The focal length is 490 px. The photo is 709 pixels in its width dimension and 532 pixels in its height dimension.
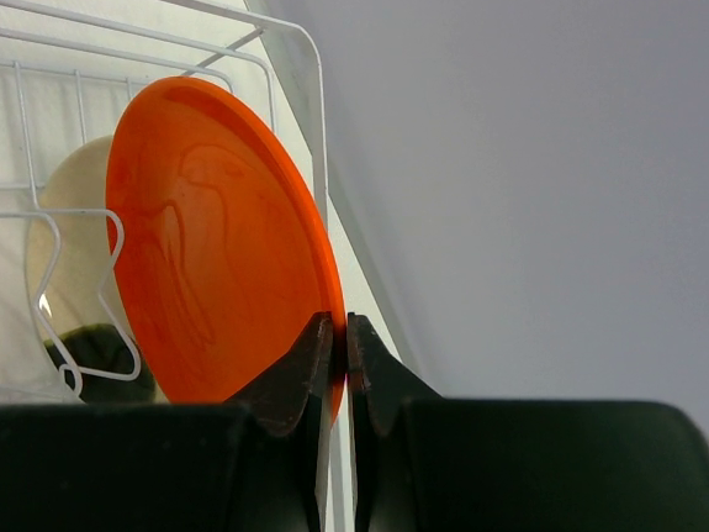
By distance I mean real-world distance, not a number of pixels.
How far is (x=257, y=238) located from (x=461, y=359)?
467mm

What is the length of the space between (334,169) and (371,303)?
15.1 cm

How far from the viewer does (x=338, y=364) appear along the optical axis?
0.099 metres

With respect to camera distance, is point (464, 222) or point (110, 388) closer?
point (110, 388)

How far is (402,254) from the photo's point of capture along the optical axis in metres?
0.526

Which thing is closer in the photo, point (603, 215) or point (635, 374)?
point (603, 215)

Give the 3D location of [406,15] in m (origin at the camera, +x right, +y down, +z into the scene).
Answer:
(0.038, -0.185, 0.353)

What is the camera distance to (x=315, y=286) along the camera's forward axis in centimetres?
15.9

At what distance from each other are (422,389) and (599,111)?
0.313 m

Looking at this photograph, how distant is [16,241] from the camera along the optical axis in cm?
25.7

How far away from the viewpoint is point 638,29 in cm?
28.7

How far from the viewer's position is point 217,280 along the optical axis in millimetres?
189

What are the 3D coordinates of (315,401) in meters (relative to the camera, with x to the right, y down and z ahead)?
(-0.006, 0.022, 0.079)

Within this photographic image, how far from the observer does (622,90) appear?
0.313 meters

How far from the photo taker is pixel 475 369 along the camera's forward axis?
0.591 metres

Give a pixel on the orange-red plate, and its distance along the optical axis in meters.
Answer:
(221,243), 0.184 meters

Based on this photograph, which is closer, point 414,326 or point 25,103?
point 25,103

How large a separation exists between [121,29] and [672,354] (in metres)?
0.484
